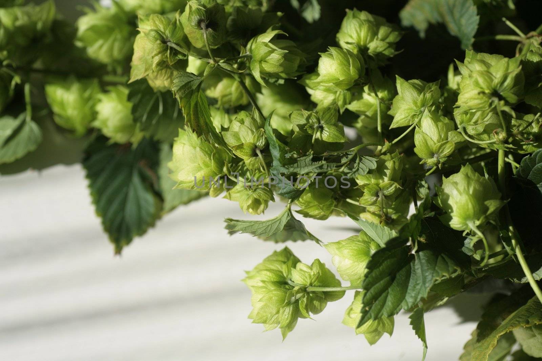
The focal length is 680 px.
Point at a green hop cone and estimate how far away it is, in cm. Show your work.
Pixel: (158, 46)
Endpoints: (133, 81), (177, 12)
Apparent size = sqrt((177 - 133)^2 + (81 - 12)^2) = 82 px
Real size: about 3.5 cm
Depth = focal length * real size / apparent size = 680 * 3.5 / 82 = 29.0 cm
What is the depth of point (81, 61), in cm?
40.6
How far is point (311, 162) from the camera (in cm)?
26.8
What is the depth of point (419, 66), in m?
0.353
